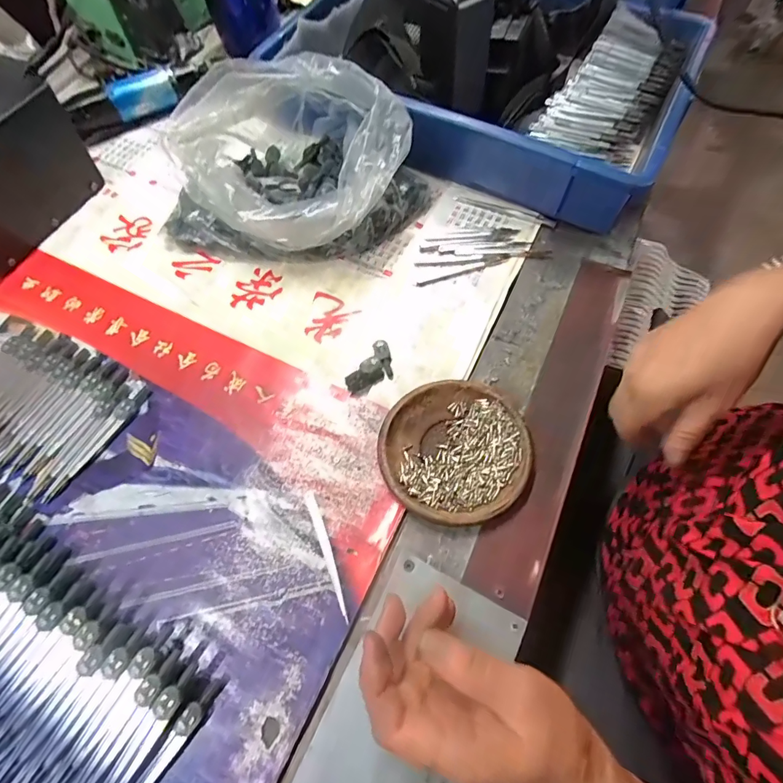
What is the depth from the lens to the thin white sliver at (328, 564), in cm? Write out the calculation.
Edge pixels: (305, 492), (348, 623)
Real size parallel to the image plane ~ 10.2 cm
Apparent size = sqrt((348 - 305)**2 + (623 - 492)**2) = 138 px
Focal length ~ 430 px
Depth = focal length * real size / apparent size = 430 * 10.2 / 138 = 31.8 cm
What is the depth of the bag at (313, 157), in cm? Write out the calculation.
Edge pixels: (160, 138), (412, 138)
Real size parallel to the image plane ~ 24.8 cm
Apparent size = 412 - 160 = 252 px
Depth = focal length * real size / apparent size = 430 * 24.8 / 252 = 42.3 cm
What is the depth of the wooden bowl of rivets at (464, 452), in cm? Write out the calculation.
Edge pixels: (376, 452), (533, 452)
Real size parallel to the image plane ~ 12.4 cm
Apparent size = 533 - 376 = 157 px
Depth = focal length * real size / apparent size = 430 * 12.4 / 157 = 34.0 cm
